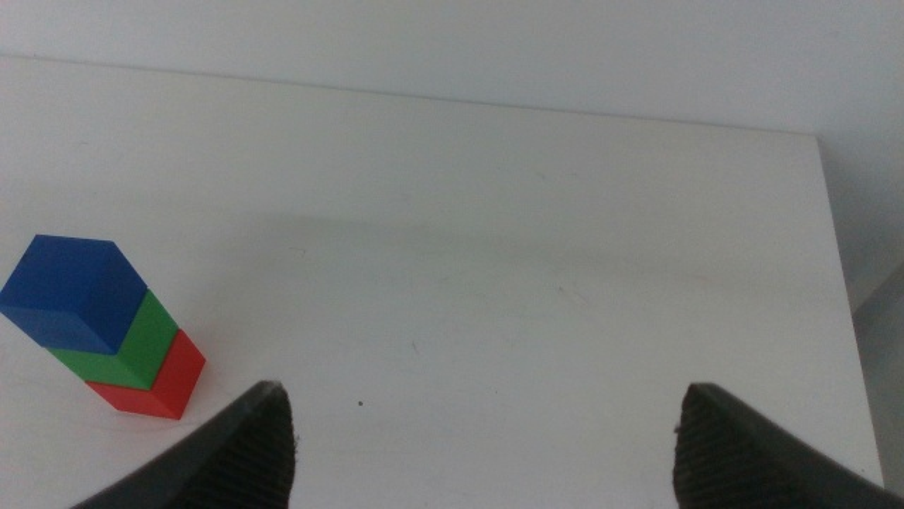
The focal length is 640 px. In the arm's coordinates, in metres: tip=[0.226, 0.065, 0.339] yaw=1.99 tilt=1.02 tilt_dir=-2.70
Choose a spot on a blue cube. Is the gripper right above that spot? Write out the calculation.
Blue cube: pixel (74, 290)
Spot straight below the gripper: below the picture
Gap right in the picture ≈ -0.226 m
Gap up in the picture ≈ 0.154 m
Picture right, in the arm's axes = (cos(yaw), sin(yaw)) = (cos(1.99), sin(1.99)) = (-0.407, 0.913)
Picture up, in the arm's axes = (-sin(yaw), cos(yaw)) = (-0.913, -0.407)
Move = gap right × picture right + gap up × picture up = -0.226 × (-0.407, 0.913) + 0.154 × (-0.913, -0.407) = (-0.049, -0.269) m
Goal = tip + move = (0.226, 0.065) + (-0.049, -0.269) = (0.177, -0.204) m
Length of the move = √((-0.049)² + (-0.269)²) = 0.273 m
Lined up (within 0.02 m)? 0.273 ≥ 0.02, so no
